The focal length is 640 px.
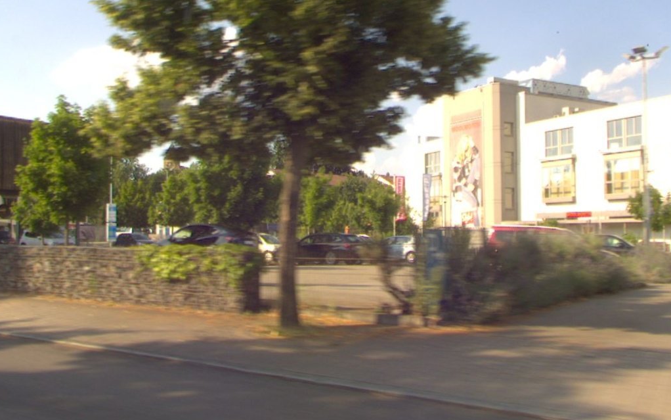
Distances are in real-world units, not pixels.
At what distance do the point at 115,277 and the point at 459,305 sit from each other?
17.9ft

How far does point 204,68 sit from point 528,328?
5410mm

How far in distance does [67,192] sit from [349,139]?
1482 cm

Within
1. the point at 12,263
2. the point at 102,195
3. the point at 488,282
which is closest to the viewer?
the point at 488,282

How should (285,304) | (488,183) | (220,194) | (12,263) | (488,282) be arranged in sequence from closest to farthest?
1. (285,304)
2. (488,282)
3. (12,263)
4. (220,194)
5. (488,183)

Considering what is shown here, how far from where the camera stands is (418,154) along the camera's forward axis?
260ft

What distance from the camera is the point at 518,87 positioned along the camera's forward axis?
65.7 m

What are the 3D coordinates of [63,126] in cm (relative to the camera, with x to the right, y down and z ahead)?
(-916, -270, 2129)

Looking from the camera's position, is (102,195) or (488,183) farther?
(488,183)

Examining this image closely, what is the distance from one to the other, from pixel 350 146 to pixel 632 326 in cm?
477

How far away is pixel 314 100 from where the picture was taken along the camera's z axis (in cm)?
716

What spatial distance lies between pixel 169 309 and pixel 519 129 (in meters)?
60.0

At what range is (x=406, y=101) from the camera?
983 cm

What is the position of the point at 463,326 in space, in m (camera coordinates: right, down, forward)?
(1.70, 1.48, 8.65)

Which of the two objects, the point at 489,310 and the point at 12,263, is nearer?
the point at 489,310

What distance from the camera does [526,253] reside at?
11394 millimetres

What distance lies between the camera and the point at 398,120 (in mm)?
9769

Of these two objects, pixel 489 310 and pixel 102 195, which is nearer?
pixel 489 310

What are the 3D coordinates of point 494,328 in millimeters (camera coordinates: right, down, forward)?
(2113, 1519, 8747)

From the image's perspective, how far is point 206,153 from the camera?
31.5ft

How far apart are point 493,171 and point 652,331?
186 feet

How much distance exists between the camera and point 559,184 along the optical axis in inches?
2418

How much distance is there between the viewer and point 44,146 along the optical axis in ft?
71.1
